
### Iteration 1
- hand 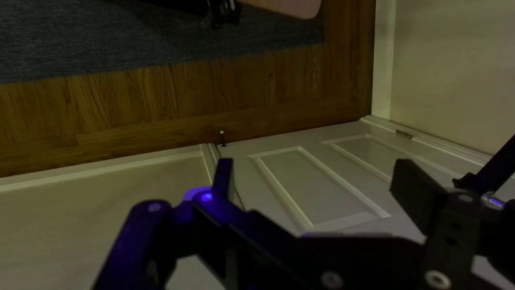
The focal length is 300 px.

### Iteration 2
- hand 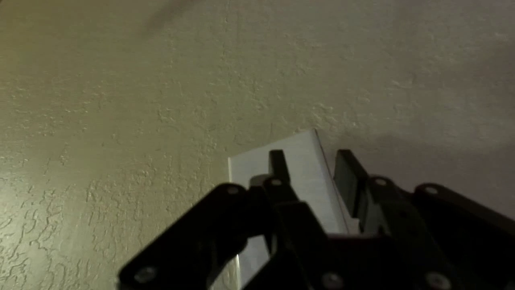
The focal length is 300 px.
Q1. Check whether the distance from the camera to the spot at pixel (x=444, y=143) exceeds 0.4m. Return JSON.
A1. {"answer": false}

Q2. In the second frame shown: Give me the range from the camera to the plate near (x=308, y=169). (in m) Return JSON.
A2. {"answer_m": 0.23}

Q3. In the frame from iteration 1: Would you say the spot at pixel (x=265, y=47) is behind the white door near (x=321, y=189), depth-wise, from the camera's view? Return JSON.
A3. {"answer": true}

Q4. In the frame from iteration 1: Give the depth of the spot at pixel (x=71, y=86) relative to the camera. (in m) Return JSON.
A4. {"answer_m": 1.19}

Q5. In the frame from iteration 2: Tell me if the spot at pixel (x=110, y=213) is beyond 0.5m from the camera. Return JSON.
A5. {"answer": false}

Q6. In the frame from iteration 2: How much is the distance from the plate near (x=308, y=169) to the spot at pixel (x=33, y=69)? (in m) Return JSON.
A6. {"answer_m": 0.62}

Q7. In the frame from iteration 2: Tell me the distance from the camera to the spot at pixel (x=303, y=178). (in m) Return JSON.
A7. {"answer_m": 0.22}

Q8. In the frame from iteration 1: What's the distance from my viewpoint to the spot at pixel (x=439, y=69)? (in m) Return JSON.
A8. {"answer_m": 1.17}

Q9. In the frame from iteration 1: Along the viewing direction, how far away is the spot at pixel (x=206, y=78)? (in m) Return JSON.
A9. {"answer_m": 1.32}

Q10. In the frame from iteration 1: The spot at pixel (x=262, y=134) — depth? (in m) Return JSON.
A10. {"answer_m": 1.46}

